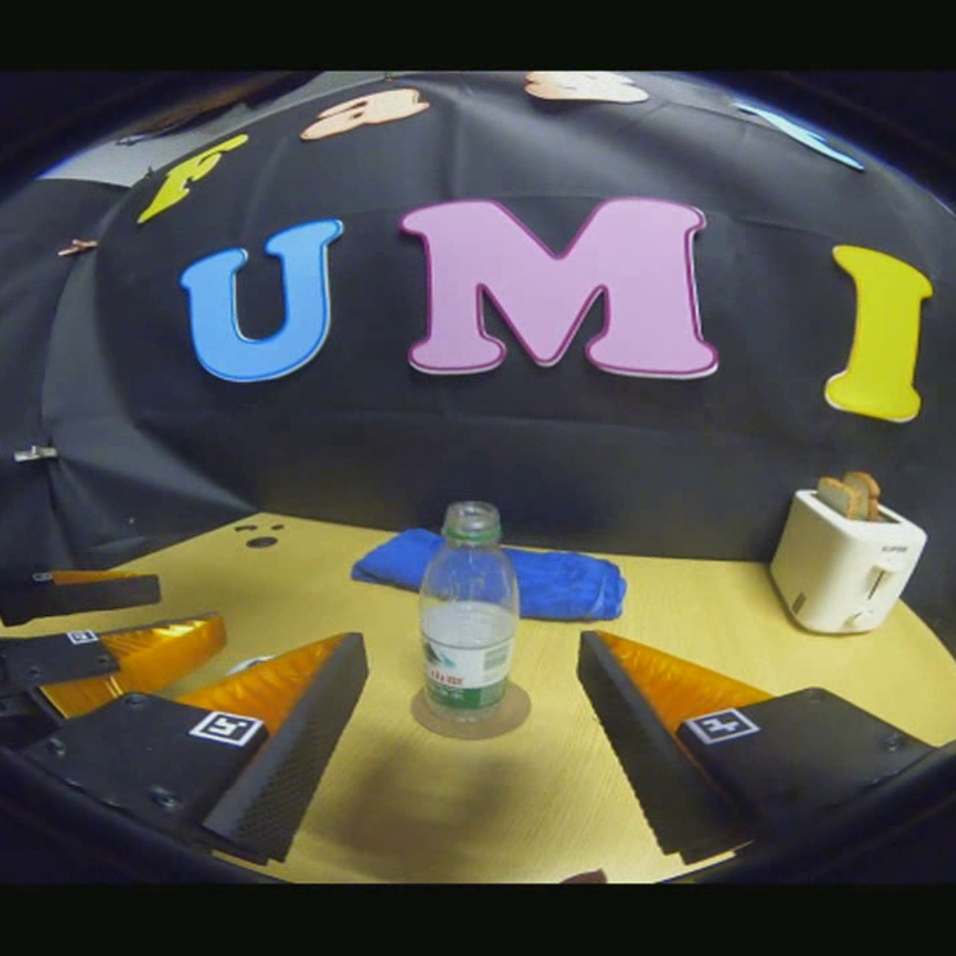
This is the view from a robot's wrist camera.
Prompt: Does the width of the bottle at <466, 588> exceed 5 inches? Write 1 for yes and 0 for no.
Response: 0

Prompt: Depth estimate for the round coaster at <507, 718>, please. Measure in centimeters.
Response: Somewhere near 27.5 centimeters.

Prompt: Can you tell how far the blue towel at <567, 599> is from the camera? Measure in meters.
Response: It's 0.413 meters away.

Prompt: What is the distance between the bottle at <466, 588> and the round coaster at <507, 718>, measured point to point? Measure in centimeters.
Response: Roughly 15.2 centimeters in a straight line.

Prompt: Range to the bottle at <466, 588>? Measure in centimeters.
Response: It's 21.8 centimeters away.

